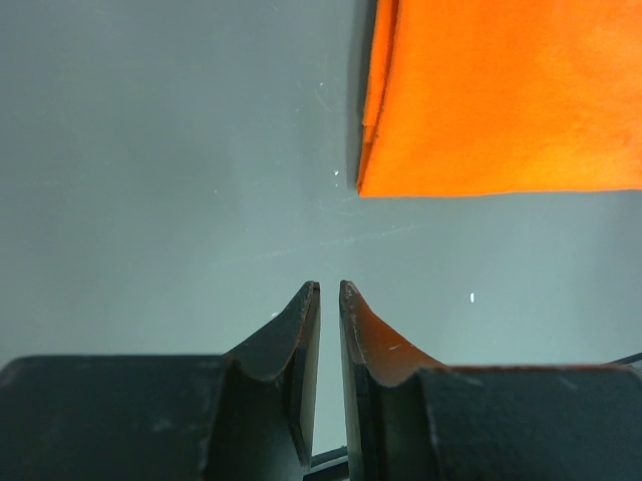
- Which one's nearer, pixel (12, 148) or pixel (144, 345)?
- pixel (12, 148)
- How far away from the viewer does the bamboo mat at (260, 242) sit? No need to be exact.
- I can't spot any bamboo mat.
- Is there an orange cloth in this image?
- yes
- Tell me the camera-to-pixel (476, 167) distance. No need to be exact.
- 22 cm
